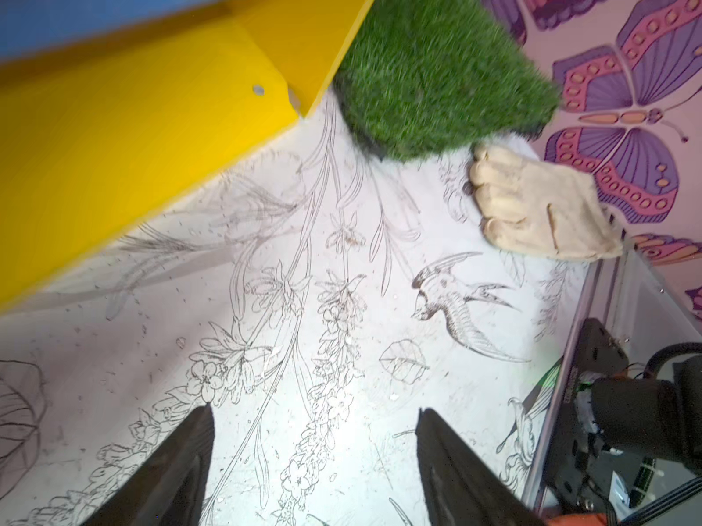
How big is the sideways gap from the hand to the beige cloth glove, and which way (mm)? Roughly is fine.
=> I'd say 282 mm to the right.
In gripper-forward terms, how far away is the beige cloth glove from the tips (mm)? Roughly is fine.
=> 306 mm along the approach axis.
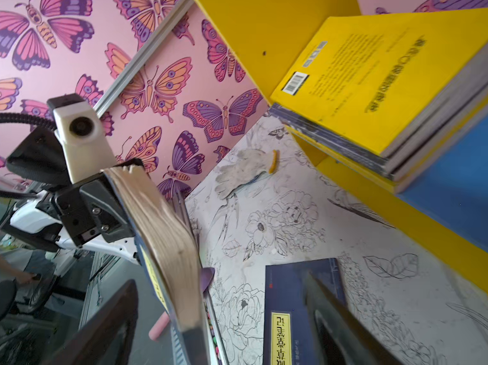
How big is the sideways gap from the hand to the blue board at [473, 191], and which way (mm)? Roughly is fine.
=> I'd say 226 mm to the right.
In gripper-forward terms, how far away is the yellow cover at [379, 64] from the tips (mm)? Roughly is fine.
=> 202 mm along the approach axis.
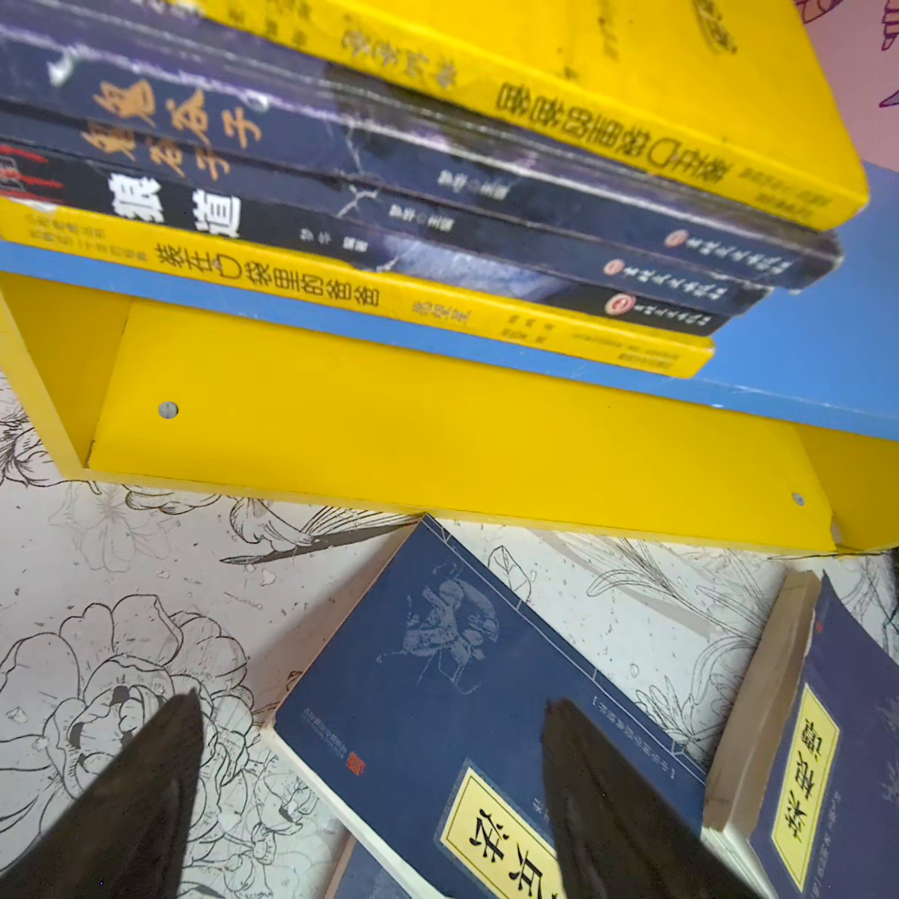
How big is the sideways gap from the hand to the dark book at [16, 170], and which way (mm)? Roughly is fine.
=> I'd say 76 mm to the left.
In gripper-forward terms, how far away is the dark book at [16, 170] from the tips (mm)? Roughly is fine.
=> 58 mm along the approach axis.
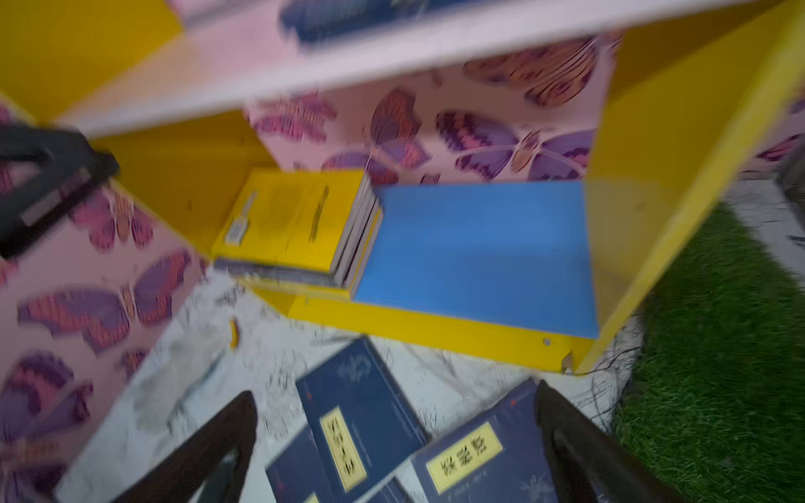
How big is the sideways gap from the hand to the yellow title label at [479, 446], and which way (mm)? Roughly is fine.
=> I'd say 103 mm to the right.
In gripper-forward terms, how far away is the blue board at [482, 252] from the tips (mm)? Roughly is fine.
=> 258 mm along the approach axis.
